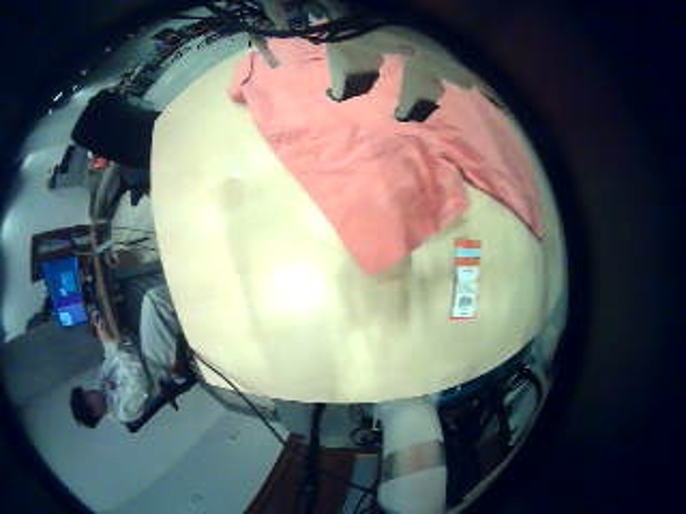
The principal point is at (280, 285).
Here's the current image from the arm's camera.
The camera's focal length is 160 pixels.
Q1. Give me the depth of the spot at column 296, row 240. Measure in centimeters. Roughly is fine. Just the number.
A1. 18

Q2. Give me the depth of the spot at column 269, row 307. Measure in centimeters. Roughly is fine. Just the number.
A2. 22

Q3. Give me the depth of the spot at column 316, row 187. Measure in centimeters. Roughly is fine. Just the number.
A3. 16

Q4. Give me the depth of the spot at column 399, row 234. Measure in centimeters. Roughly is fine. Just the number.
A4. 12

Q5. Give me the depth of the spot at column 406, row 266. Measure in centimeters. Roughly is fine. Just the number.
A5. 14

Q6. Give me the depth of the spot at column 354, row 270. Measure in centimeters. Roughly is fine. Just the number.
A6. 16

